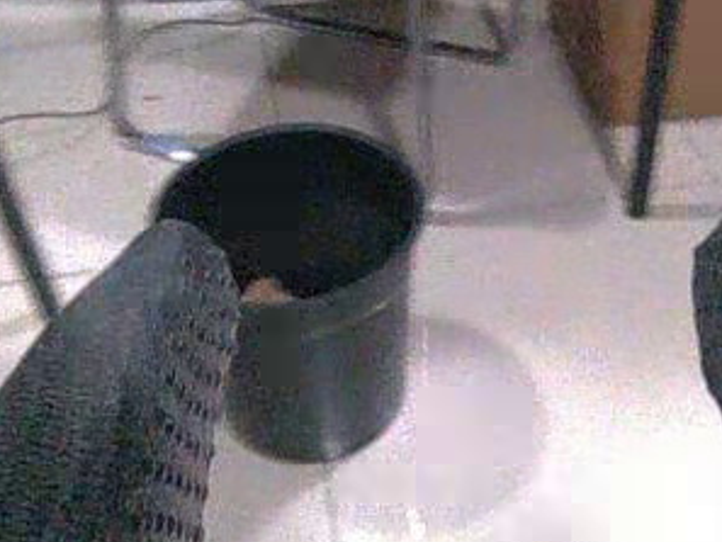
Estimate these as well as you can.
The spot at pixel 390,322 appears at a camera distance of 0.92 metres.
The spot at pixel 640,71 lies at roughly 1.29 metres from the camera.
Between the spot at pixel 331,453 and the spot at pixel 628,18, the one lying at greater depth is the spot at pixel 628,18.
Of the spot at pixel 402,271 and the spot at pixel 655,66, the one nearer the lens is the spot at pixel 402,271.
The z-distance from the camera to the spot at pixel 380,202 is 1.01 metres.
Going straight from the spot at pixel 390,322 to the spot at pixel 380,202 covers 0.15 metres.
